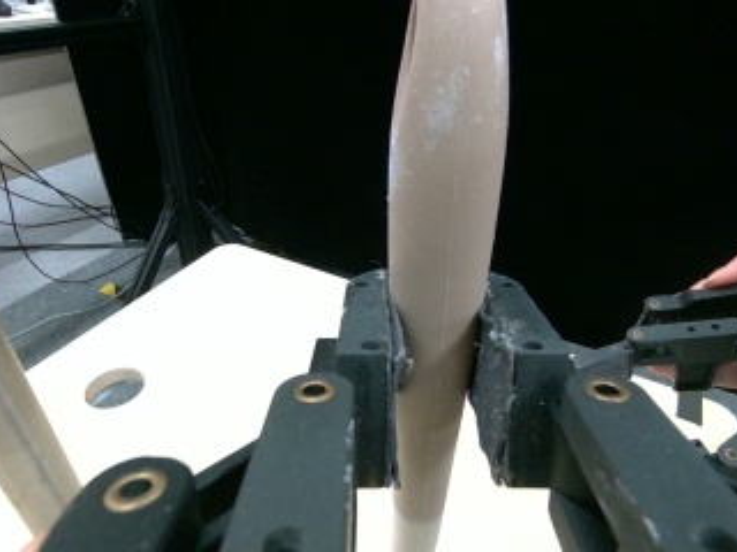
Let me know the depth of the surface at <263, 93>. Answer in a sentence. Along the camera's viewing axis, the surface at <263, 93> is 129.5 cm out.
In three-dimensional space, how far apart are the surface at <192, 150> and the surface at <42, 300>? Answer in a sentence. The direct distance between the surface at <192, 150> and the surface at <42, 300> works out to 74.4 cm.
The surface at <332, 350> is how far from the surface at <330, 380>? Answer in a sentence. The straight-line distance between the surface at <330, 380> and the surface at <332, 350> is 1.6 cm.
Taking 5 cm as the threshold, is the surface at <452, 109> beyond it from the camera? Yes.
Depth estimate for the surface at <42, 300>, please. Answer in a sentence. Looking through the camera, the surface at <42, 300> is about 166.7 cm away.
quick q: the surface at <192, 150> under 70 cm from the cam? No.
What's the camera depth reading for the surface at <332, 350>? Answer in a sentence. In this image, the depth of the surface at <332, 350> is roughly 8.8 cm.
Please estimate how far the surface at <452, 109> lies from the surface at <263, 93>. Answer in a sentence. The real-world distance between the surface at <452, 109> and the surface at <263, 93> is approximately 133.1 cm.
